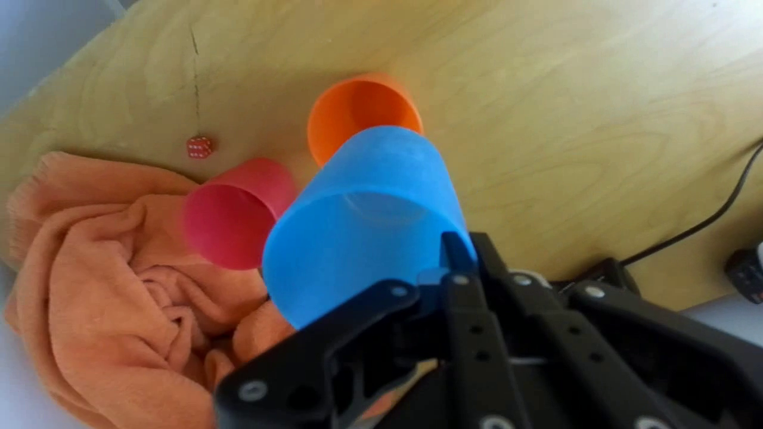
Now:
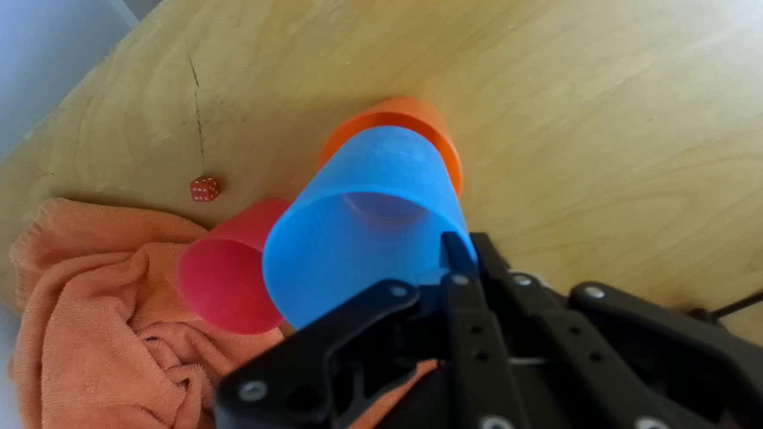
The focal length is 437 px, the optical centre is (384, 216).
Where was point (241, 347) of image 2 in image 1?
[228, 292]
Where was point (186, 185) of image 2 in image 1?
[183, 142]
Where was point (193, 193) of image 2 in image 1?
[189, 150]
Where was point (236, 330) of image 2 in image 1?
[230, 266]
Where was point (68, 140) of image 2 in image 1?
[71, 98]
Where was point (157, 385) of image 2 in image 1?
[154, 319]
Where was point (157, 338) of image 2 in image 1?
[153, 281]
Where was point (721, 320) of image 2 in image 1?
[627, 268]
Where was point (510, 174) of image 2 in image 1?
[463, 142]
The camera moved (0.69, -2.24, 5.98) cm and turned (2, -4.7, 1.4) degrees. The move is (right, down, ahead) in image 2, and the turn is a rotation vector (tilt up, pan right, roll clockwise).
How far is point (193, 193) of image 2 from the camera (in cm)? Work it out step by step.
In image 1: (189, 150)
Lens distortion: small
Corrected for the turn = (189, 150) rotated by (-2, 4.7, -1.4) degrees = (230, 172)
Shift in x = 230 - 193 = 37 px
Pixels from centre = 230 - 384 = -154 px
Depth = (focal length * move right - pixels from centre * move ahead) / shift = (437 * 0.69 - (-154) * 5.98) / 37 = (301.53 - (-920.92)) / 37 = 1222.45 / 37 = 33.0 cm
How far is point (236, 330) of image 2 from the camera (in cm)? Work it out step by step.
In image 1: (230, 266)
Lens distortion: small
Corrected for the turn = (230, 266) rotated by (-2, 4.7, -1.4) degrees = (270, 283)
Shift in y = 283 - 330 = -47 px
Pixels from centre = 283 - 216 = 67 px
Depth = (focal length * move down - pixels from centre * move ahead) / shift = (437 * (-2.24) - 67 * 5.98) / (-47) = (-978.88 - 400.66) / (-47) = -1379.54 / (-47) = 29.4 cm
